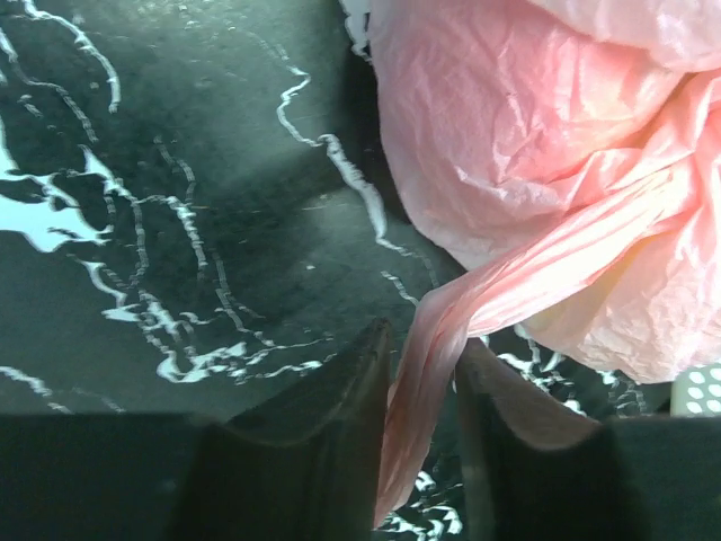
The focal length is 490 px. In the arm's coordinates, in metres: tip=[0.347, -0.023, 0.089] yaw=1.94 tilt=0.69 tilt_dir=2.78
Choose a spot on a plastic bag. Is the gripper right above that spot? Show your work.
Plastic bag: pixel (588, 162)
Where the gripper would land: (342, 264)
Gap right in the image ~ 0.044 m
Gap up in the image ~ 0.052 m
Image right, in the arm's axes = (cos(yaw), sin(yaw)) = (cos(1.94), sin(1.94)) = (-0.361, 0.933)
Image up, in the arm's axes = (-sin(yaw), cos(yaw)) = (-0.933, -0.361)
Move = gap right * image right + gap up * image up = 0.044 * (-0.361, 0.933) + 0.052 * (-0.933, -0.361) = (-0.064, 0.022) m
New position = tip + move = (0.347, -0.023) + (-0.064, 0.022) = (0.283, -0.001) m
Distance to move = sqrt((-0.064)**2 + 0.022**2) = 0.068 m
Lined up (within 0.02 m)? 0.068 >= 0.02, so no
